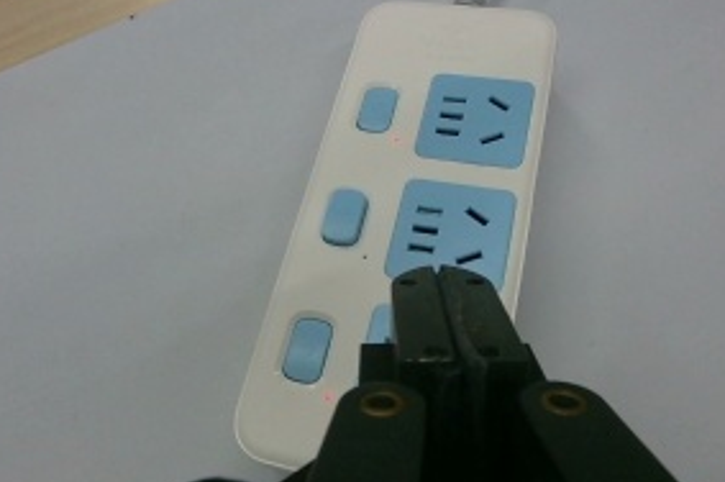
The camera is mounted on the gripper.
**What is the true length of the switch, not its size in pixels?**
0.018 metres

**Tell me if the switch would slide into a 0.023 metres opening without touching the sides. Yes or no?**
yes

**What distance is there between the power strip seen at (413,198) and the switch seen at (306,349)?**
0.055 metres

